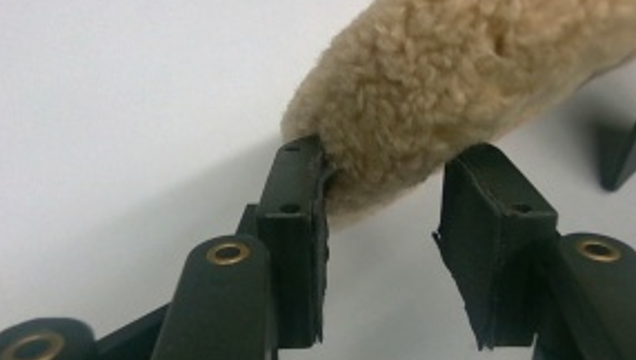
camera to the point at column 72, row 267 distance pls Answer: 0.149 m
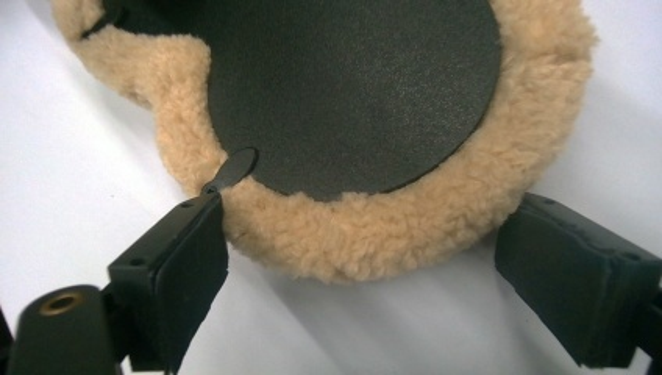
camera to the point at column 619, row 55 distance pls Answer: 0.115 m
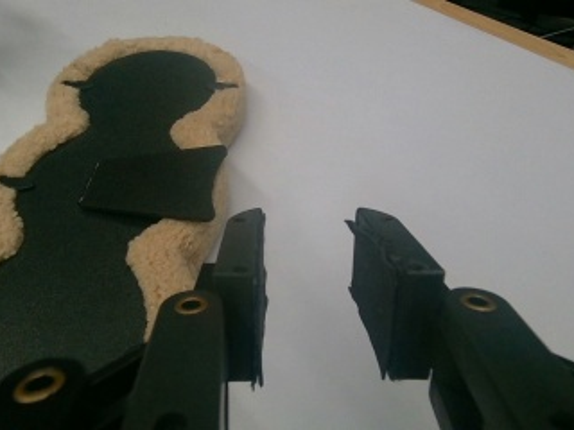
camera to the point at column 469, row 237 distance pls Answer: 0.229 m
